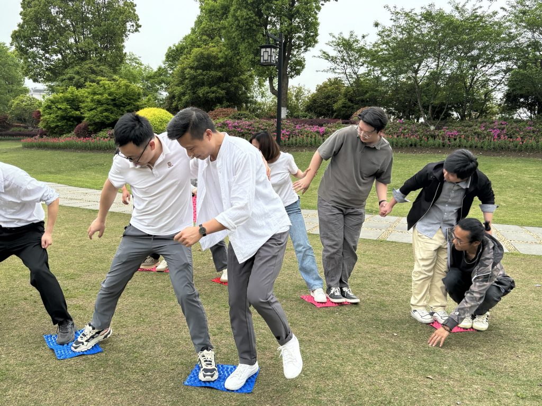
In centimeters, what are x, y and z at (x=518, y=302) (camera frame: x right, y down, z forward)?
(242, 98, 424)

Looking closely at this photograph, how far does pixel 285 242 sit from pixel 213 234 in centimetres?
49

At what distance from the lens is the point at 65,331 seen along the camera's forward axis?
125 inches

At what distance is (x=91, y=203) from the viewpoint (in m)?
9.38

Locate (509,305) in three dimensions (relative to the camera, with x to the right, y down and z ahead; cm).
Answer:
(230, 99, 418)

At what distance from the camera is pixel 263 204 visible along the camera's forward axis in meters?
2.67

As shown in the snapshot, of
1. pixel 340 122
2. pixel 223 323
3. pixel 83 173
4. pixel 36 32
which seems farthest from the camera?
pixel 36 32

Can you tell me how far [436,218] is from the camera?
12.3ft

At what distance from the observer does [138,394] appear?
103 inches

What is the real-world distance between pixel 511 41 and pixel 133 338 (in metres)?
19.9

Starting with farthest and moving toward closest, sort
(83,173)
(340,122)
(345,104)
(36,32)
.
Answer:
1. (36,32)
2. (345,104)
3. (340,122)
4. (83,173)

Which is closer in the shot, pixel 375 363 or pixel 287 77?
pixel 375 363

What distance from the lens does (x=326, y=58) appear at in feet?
86.6

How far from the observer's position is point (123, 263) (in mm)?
2992

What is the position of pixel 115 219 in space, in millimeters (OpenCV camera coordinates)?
(-2830, 303, 7859)

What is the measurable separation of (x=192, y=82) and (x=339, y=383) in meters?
30.4

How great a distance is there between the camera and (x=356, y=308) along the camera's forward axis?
4.07m

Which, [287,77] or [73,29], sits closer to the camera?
[287,77]

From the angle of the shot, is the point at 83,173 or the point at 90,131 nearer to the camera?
the point at 83,173

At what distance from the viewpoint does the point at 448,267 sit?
371cm

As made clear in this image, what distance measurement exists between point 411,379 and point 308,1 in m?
26.8

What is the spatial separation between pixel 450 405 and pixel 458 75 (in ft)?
61.3

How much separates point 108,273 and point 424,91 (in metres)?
19.7
